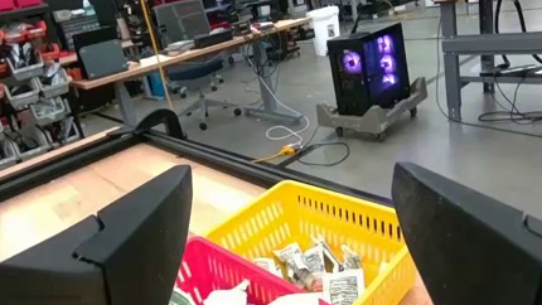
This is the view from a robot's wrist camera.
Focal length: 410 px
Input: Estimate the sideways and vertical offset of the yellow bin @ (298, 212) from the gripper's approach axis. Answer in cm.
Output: 3.5 cm to the right, 17.8 cm down.
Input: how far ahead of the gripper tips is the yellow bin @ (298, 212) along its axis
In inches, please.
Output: Approximately 9.6 in.
